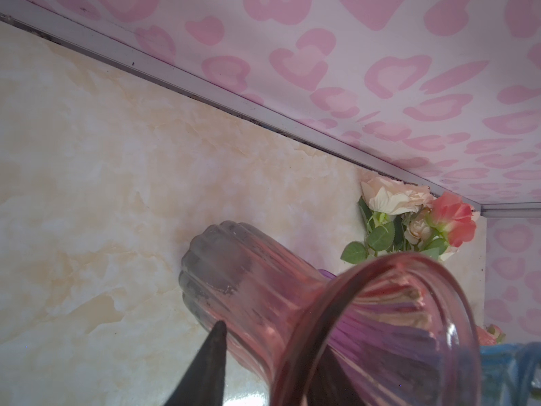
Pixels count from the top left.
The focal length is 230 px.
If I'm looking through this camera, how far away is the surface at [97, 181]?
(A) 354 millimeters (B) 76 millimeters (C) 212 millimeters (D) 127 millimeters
(C)
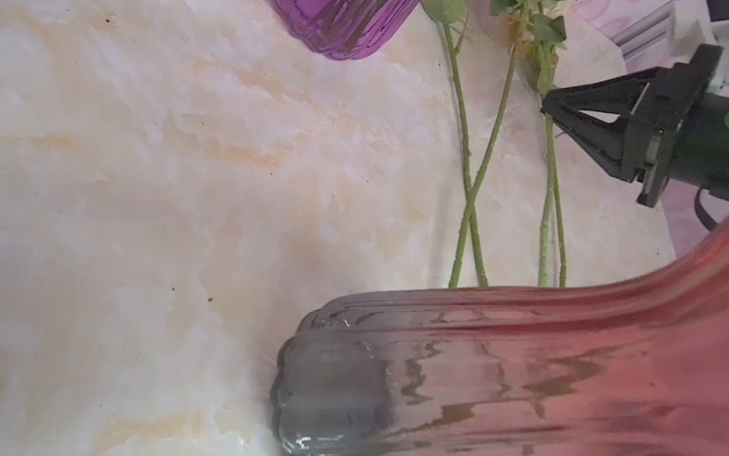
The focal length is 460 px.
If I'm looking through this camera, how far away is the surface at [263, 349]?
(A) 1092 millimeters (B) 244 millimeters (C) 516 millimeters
(B)
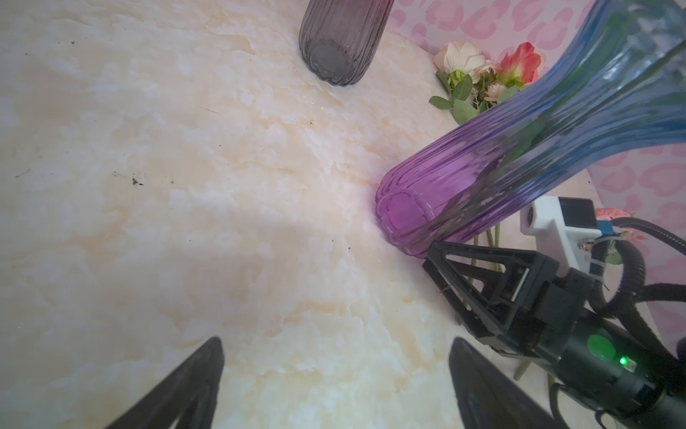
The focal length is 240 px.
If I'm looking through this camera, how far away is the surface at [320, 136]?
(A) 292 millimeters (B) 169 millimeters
(A)
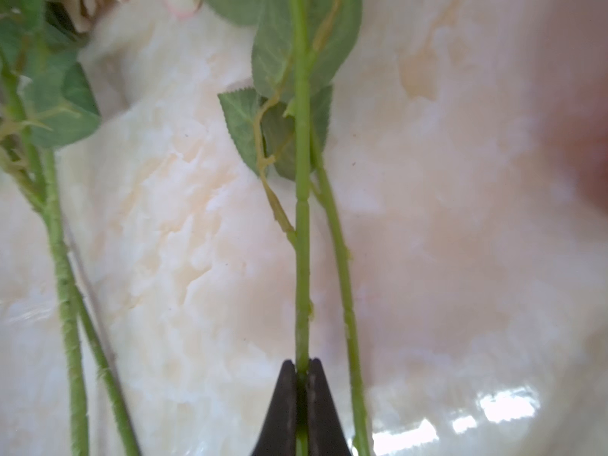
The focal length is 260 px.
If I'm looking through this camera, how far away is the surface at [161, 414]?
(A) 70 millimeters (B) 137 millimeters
(B)
